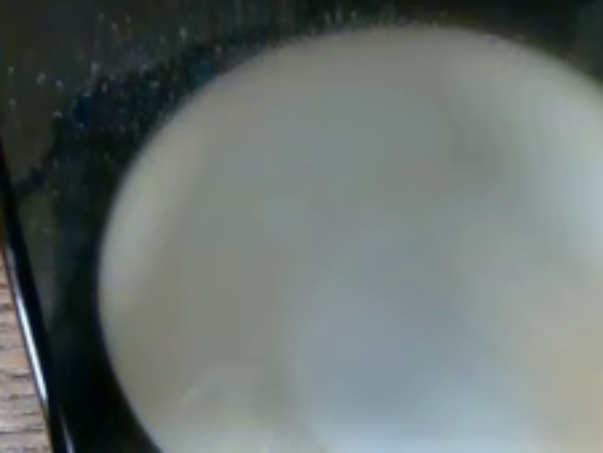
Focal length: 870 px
I'd like the distance from the camera to the surface at (314, 363). 78 mm
From the camera, how far is the surface at (502, 20)? 68 mm
Distance of the surface at (548, 183) from the lens? 70 mm
